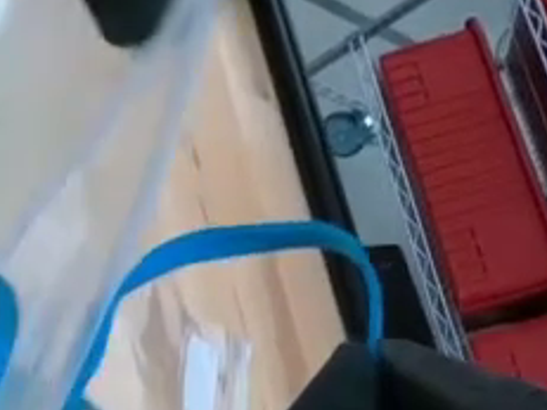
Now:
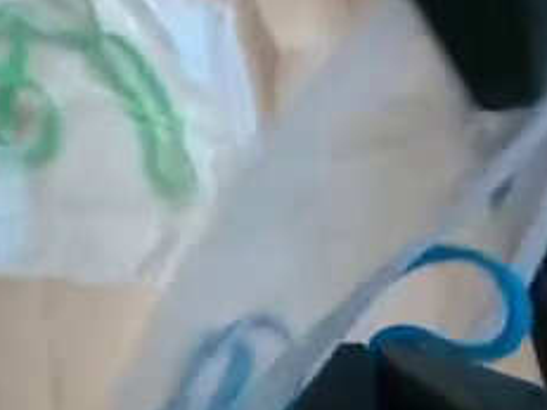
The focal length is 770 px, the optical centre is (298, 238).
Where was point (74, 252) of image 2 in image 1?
out of view
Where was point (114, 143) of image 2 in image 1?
out of view
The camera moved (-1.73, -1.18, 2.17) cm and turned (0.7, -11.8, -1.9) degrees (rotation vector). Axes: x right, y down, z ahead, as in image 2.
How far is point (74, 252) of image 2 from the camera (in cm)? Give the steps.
Same point in image 1: out of view, so can't triangulate
Estimated depth ≈ 30.0 cm
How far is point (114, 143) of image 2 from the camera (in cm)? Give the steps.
Same point in image 1: out of view, so can't triangulate
Estimated depth ≈ 32.9 cm
